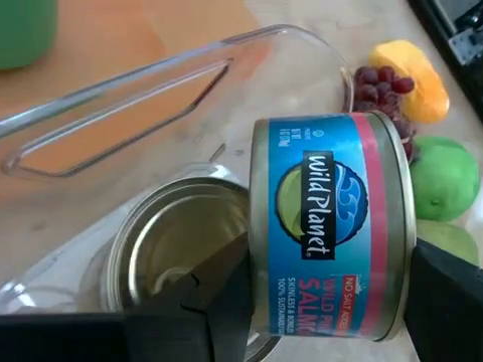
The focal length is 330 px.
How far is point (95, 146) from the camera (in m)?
0.16
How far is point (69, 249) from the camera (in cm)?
14.2
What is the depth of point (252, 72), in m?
0.24
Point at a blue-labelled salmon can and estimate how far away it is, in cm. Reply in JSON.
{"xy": [328, 221], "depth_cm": 8.2}
